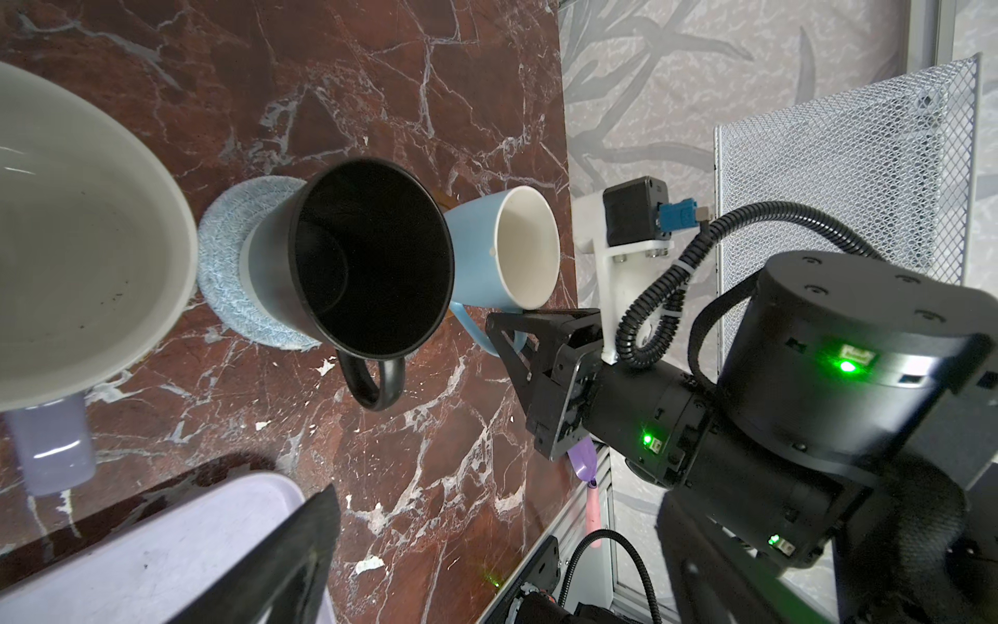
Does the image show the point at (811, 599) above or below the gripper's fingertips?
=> below
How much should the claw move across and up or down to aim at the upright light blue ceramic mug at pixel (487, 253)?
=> left: 0.006 meters; up: 0.015 meters
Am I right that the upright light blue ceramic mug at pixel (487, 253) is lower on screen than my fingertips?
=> no
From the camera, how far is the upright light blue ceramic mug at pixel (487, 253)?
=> 0.232 meters
